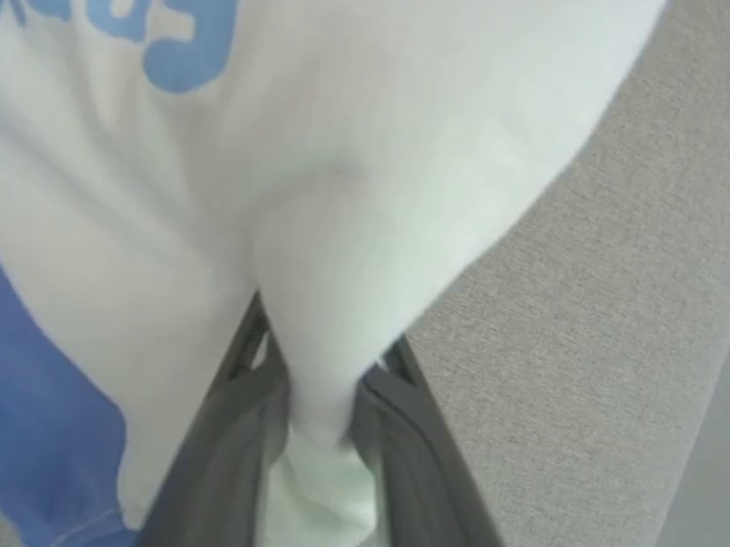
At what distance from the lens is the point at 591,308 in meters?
0.250

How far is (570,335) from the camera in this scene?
0.810ft

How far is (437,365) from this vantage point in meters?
0.222

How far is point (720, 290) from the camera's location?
0.287m

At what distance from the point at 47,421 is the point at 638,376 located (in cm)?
23.8

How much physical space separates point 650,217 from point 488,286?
8.7cm

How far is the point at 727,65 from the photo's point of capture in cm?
27.6

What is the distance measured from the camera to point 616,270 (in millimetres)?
254

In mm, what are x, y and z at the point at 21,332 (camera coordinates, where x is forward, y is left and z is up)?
(114, 73, -13)

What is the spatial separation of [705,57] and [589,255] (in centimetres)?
11.1

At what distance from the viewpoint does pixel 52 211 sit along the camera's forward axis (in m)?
0.101

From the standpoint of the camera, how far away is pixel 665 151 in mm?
260

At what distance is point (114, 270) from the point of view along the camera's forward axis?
10.6cm

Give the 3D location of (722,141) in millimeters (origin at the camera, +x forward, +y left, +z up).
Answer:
(280, -166, 62)

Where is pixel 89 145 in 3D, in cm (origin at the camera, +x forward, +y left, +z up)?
(9.6, 4.9, 2.3)
